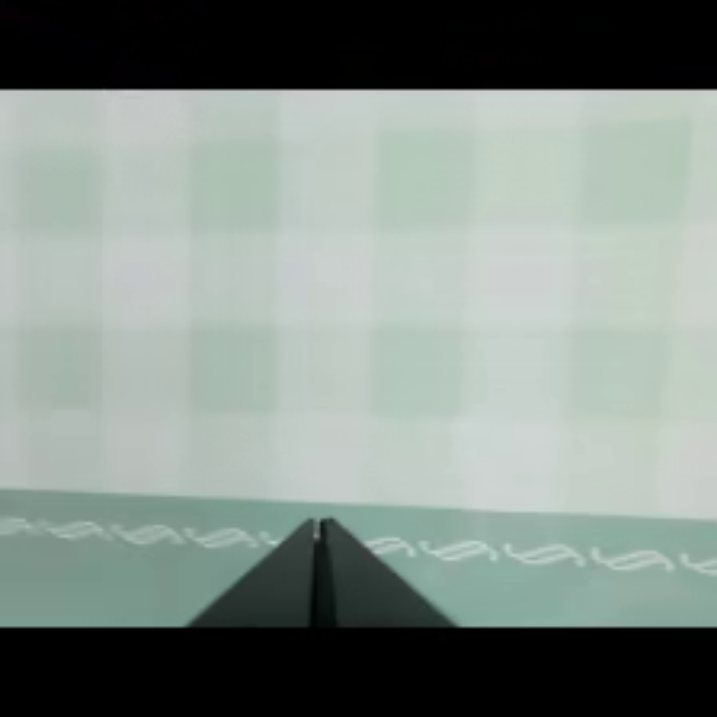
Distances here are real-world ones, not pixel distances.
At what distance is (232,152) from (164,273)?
0.201 ft

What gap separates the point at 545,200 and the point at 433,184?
4.6 cm

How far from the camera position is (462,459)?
32.5 centimetres

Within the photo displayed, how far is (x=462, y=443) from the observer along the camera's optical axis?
323 millimetres

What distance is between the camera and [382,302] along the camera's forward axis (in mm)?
318

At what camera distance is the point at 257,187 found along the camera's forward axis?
0.317 m

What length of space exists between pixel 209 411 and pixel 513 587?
159 mm

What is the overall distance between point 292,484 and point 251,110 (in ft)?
0.543

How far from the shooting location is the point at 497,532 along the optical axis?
32.8 cm

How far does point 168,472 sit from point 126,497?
26mm

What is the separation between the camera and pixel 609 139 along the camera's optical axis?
0.291 metres

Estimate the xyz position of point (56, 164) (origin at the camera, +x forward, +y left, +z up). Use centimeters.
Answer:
(33.0, 11.5, 10.5)

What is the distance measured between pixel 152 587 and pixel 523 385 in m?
0.200

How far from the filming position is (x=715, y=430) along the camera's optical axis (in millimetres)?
305

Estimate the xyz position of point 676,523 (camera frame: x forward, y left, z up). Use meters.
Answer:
(0.313, -0.155, -0.053)

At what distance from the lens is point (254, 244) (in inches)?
12.70

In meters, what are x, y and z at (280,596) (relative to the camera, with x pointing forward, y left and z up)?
(0.143, 0.006, -0.039)

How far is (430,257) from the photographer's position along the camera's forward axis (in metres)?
0.311
